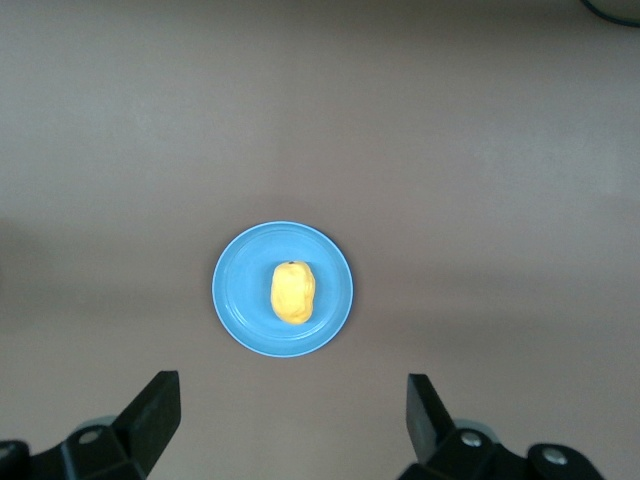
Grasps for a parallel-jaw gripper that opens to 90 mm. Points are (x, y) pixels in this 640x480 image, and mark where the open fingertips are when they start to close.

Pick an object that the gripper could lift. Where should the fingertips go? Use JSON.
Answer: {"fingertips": [[266, 291], [322, 291]]}

